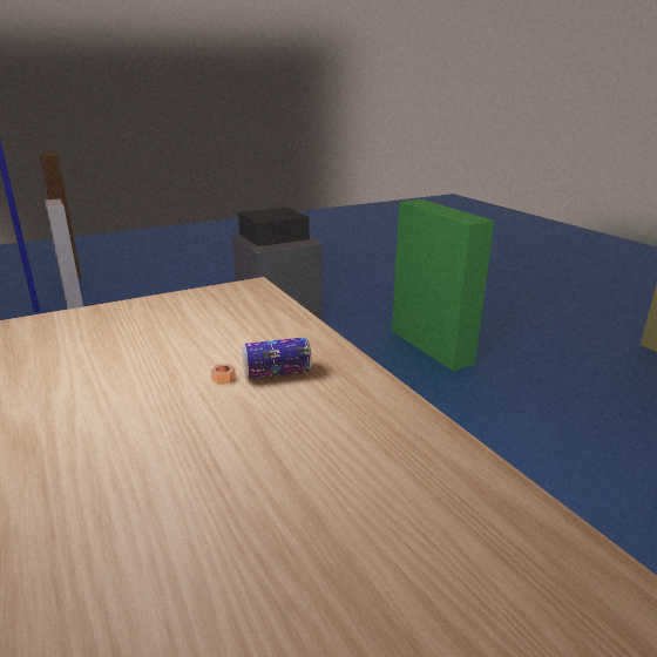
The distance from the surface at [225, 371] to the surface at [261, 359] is 85 millimetres.
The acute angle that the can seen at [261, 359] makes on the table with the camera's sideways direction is 15°.
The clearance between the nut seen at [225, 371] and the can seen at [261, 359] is 16 millimetres.
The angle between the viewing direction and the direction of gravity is 65°.
